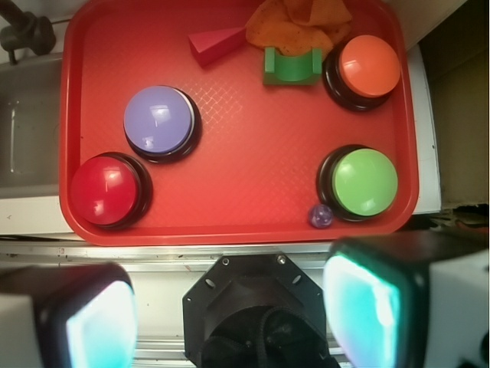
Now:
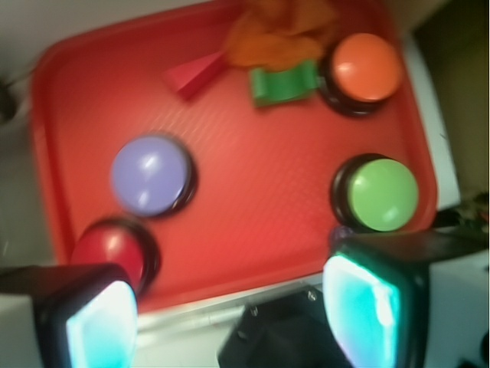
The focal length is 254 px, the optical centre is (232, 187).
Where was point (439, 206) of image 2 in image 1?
[418, 209]
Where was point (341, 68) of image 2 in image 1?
[347, 63]
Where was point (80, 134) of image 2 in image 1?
[104, 78]
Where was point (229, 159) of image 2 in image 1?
[231, 125]
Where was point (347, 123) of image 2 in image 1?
[344, 115]
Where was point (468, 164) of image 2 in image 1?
[452, 176]
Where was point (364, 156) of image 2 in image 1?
[355, 146]
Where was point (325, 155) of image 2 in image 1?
[319, 139]
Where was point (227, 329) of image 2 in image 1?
[198, 276]
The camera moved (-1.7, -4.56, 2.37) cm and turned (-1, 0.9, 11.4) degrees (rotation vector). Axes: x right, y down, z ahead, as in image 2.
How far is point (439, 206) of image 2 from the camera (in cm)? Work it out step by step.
Match in image 1: (418, 209)
Lens distortion: too large to triangulate
Depth ~ 27.9 cm
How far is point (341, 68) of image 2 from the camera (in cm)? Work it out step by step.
Match in image 1: (347, 63)
Lens distortion: too large to triangulate
Depth ~ 24.4 cm
